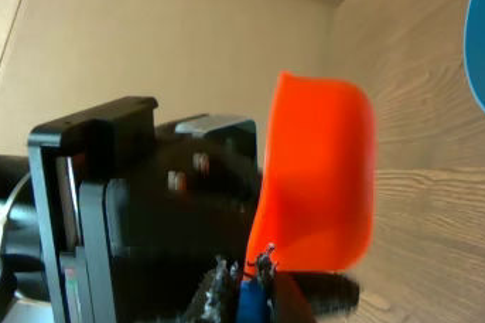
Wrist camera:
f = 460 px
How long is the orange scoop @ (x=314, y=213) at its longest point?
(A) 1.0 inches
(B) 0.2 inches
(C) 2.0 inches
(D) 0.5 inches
(C)
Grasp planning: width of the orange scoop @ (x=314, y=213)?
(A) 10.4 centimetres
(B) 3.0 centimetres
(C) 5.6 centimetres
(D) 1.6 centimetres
(B)
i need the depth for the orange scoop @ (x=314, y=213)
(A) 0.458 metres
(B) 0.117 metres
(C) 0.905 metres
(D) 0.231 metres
(B)
